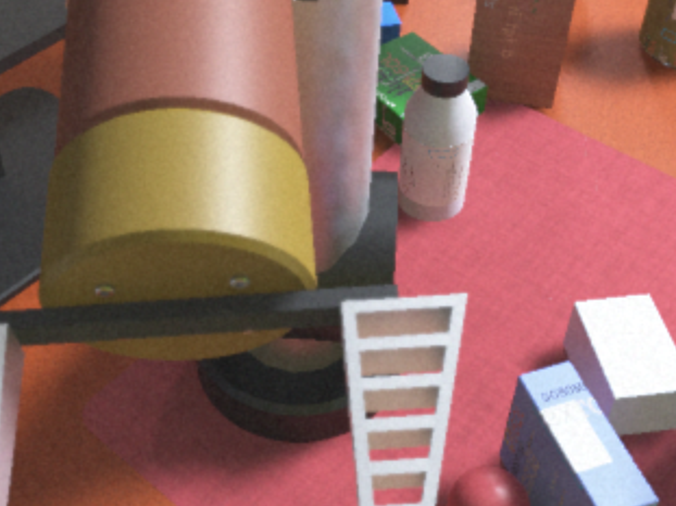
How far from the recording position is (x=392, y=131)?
0.770 meters

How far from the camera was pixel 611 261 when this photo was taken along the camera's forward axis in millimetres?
698

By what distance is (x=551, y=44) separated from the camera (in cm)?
76.1

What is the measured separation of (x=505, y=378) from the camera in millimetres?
632

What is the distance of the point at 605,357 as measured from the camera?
23.39 inches

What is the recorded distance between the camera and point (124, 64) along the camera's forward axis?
0.878ft

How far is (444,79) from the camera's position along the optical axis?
0.641m

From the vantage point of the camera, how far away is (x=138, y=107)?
261 millimetres

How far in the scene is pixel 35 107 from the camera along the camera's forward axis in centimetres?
77.6
